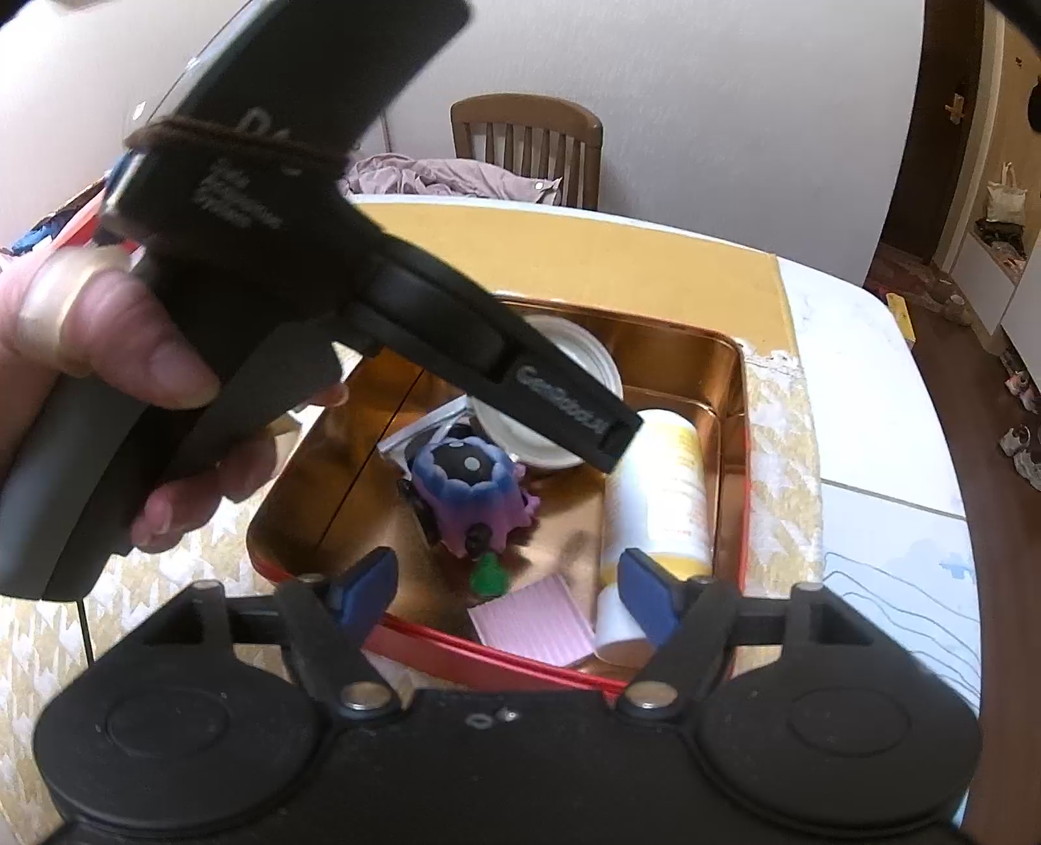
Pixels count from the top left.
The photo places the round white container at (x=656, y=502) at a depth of 18.1 cm.
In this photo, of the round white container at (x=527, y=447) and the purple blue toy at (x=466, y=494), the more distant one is the round white container.
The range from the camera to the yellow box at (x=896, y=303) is 109.5 cm.
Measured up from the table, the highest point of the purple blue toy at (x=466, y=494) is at 5.5 cm.
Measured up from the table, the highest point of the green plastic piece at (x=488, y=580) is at 2.2 cm.
